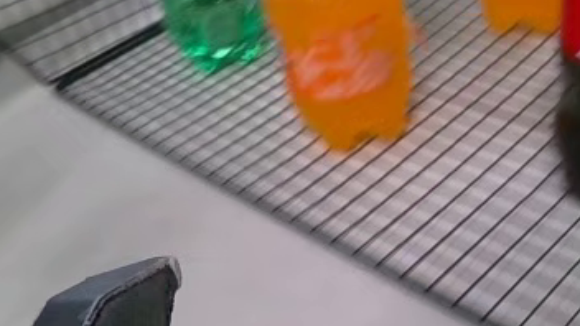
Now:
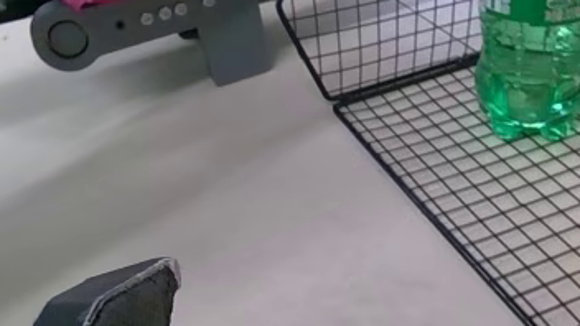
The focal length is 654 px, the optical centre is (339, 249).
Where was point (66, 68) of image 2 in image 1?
out of view
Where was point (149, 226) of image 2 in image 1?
out of view
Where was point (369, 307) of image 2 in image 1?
[116, 224]
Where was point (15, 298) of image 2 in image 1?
out of view
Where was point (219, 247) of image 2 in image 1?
out of view
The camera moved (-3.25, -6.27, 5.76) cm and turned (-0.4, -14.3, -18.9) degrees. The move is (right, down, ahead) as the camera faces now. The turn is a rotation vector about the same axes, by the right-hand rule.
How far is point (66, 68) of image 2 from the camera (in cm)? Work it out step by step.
Same point in image 1: out of view, so can't triangulate
Depth ≈ 40.0 cm
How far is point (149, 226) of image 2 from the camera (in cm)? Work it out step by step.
Same point in image 1: out of view, so can't triangulate
Depth ≈ 35.0 cm
